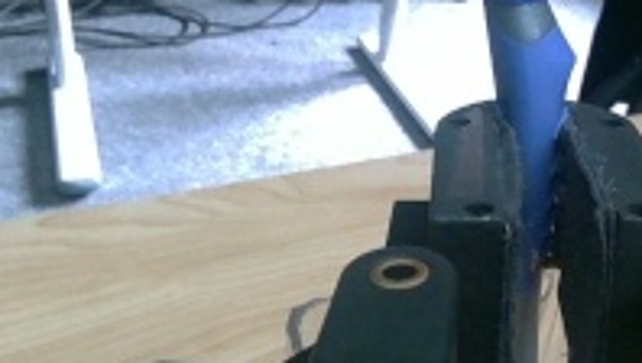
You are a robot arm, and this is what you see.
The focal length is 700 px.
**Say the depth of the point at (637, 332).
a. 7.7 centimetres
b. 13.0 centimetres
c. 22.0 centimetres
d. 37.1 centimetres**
a

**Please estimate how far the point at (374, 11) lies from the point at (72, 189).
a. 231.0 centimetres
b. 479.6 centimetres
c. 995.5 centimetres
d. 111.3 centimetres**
d

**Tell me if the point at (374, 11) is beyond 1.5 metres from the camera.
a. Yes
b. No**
a

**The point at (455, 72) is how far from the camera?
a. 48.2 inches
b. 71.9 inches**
b

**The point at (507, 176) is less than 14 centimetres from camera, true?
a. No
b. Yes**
b

